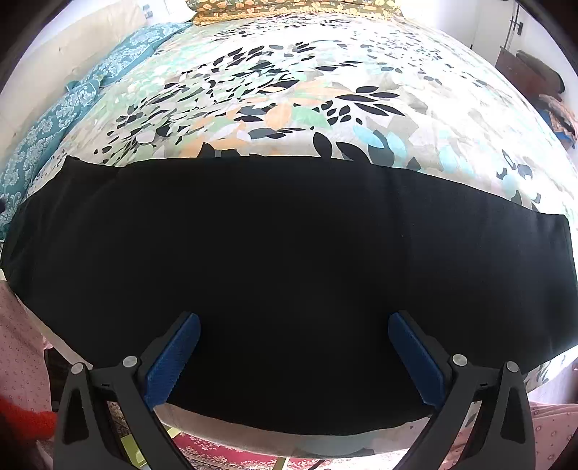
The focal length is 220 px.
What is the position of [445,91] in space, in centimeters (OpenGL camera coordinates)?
(23.6, 24.1, -21.4)

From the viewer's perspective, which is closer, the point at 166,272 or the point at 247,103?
the point at 166,272

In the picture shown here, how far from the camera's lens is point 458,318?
0.098 metres

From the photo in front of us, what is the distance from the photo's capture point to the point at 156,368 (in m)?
0.060

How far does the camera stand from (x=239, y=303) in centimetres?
11.4

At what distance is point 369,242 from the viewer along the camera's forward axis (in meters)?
0.120

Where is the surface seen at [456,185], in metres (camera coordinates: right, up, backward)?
(0.118, 0.046, -0.124)

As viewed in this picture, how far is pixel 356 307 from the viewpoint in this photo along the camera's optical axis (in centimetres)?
10.8

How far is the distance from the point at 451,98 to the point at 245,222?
34.2 centimetres

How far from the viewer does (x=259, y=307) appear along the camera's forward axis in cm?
11.2

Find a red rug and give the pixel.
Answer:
[231, 451]

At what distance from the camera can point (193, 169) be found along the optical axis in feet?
0.514

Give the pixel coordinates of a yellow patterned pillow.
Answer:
(296,8)

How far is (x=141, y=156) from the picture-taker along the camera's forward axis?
0.201 meters

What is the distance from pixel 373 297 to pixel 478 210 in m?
0.105

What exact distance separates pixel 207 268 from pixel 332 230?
0.075 metres

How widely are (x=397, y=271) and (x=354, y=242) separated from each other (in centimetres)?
2.9

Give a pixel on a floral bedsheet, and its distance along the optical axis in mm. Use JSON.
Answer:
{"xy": [289, 101], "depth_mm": 209}

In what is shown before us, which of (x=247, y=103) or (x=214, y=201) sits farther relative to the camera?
(x=247, y=103)

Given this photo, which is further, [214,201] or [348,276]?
[214,201]
